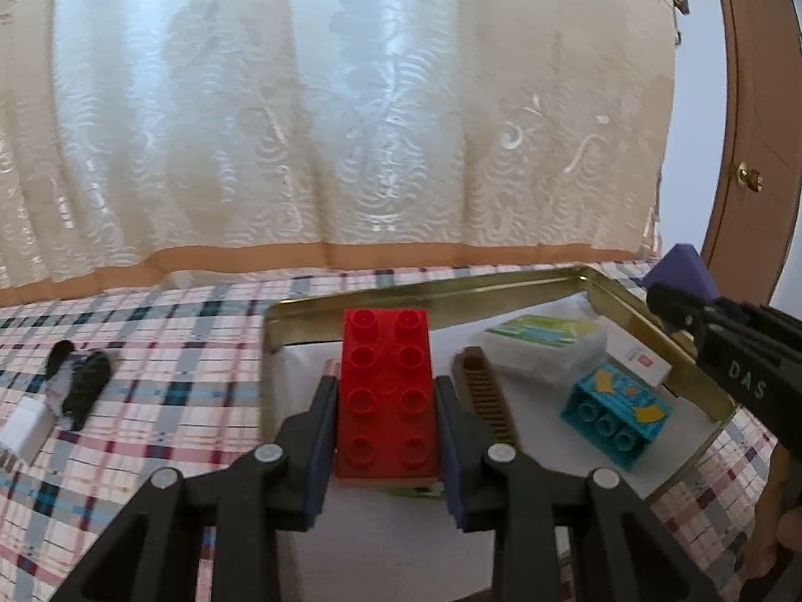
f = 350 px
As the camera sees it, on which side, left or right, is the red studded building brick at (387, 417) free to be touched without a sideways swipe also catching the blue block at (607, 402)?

Left

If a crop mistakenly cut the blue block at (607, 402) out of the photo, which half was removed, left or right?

Right

